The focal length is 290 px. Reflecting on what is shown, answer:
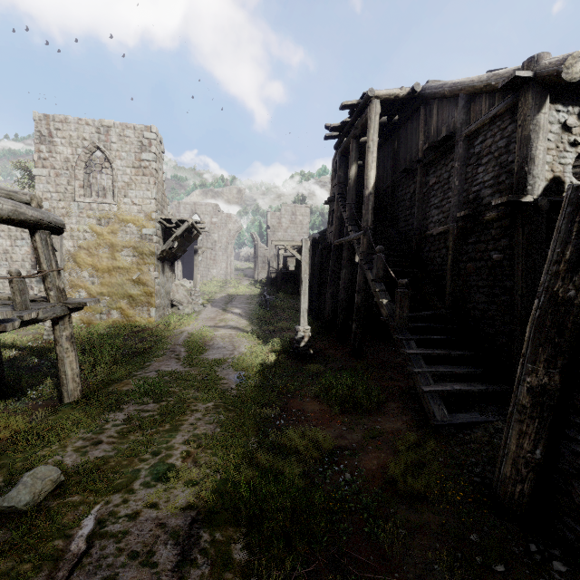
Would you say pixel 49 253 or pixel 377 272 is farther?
pixel 377 272

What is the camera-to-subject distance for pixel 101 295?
1636 centimetres

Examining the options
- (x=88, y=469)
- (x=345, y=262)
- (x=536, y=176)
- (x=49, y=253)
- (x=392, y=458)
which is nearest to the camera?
(x=88, y=469)

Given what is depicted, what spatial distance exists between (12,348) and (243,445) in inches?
536

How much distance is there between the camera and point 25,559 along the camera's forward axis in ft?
11.0

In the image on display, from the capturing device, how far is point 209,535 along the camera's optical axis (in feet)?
12.3

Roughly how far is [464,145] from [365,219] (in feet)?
12.8

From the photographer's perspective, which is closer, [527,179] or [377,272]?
[527,179]

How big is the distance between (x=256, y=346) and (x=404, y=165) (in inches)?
395

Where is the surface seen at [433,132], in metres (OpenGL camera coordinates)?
(5.43, 5.95, -10.97)

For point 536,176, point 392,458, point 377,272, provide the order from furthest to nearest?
1. point 377,272
2. point 536,176
3. point 392,458

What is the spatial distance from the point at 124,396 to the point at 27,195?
18.1ft

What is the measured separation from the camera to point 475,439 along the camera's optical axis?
575 centimetres

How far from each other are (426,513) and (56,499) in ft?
17.4

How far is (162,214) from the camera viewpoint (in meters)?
18.6

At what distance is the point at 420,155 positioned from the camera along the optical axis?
38.2 feet

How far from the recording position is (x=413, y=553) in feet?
12.1

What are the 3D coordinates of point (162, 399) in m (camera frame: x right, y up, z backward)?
(-3.35, -2.87, -7.62)

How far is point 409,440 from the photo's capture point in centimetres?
590

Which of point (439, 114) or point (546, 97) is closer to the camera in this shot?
point (546, 97)

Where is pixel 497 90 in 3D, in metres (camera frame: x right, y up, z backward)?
(5.71, 5.51, -8.00)

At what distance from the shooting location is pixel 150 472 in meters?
4.88

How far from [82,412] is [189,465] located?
144 inches
